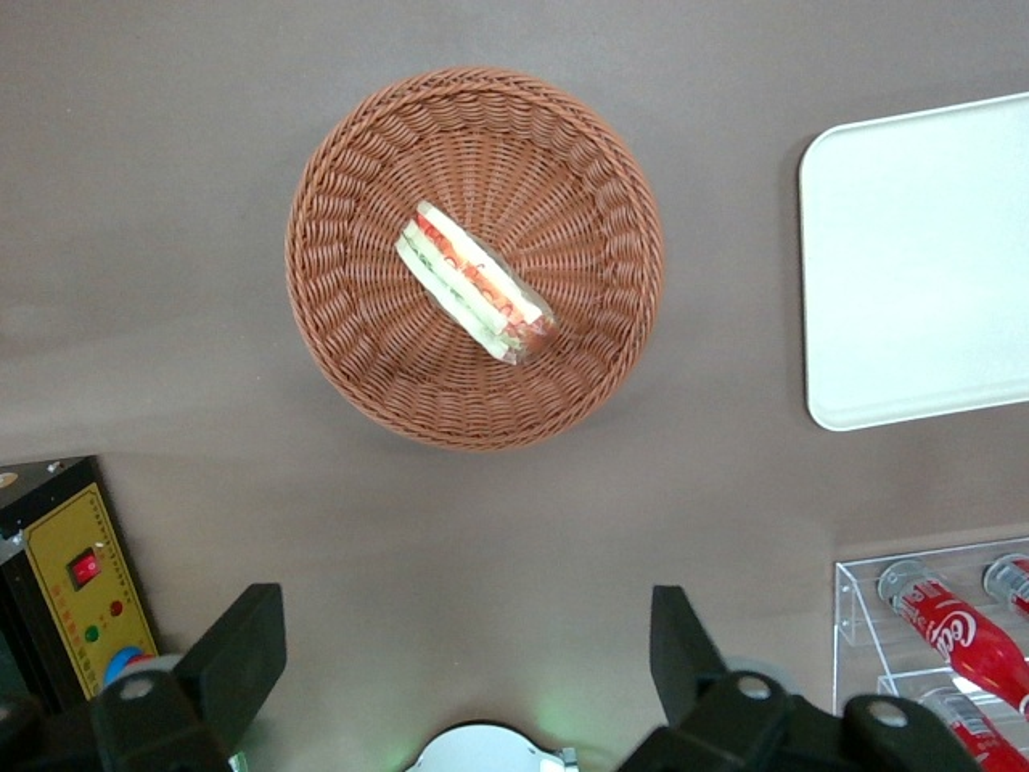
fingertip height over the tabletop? 15.9 inches
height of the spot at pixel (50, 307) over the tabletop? 0.0 inches
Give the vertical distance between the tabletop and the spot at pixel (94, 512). 1.4 inches
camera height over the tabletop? 21.5 inches
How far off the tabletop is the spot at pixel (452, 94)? 2.0 inches
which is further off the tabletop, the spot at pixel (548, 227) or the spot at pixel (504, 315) The spot at pixel (504, 315)
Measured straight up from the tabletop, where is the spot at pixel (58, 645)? 4.8 inches
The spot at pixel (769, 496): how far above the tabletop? 0.0 inches
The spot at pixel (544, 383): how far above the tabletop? 0.7 inches
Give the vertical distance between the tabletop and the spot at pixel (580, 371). 1.2 inches
